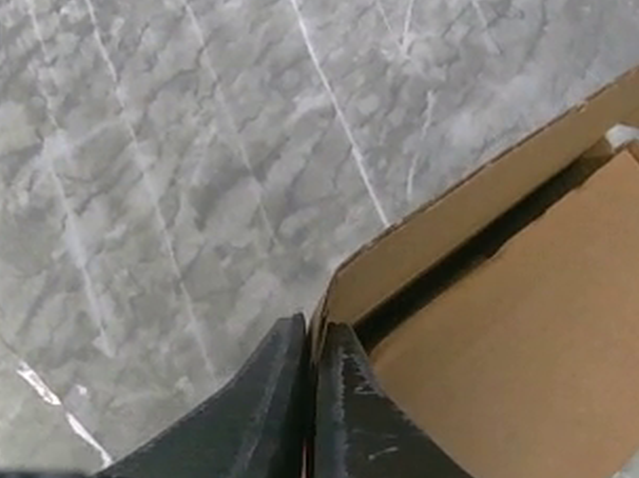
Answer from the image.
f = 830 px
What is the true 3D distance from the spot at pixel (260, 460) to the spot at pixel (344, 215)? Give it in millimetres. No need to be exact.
217
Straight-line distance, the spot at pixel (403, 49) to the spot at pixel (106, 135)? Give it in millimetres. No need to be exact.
119
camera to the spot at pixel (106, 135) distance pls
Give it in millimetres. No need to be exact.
286
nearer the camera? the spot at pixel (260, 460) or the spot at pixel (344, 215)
spot at pixel (260, 460)
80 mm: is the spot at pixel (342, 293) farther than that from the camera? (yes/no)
Yes
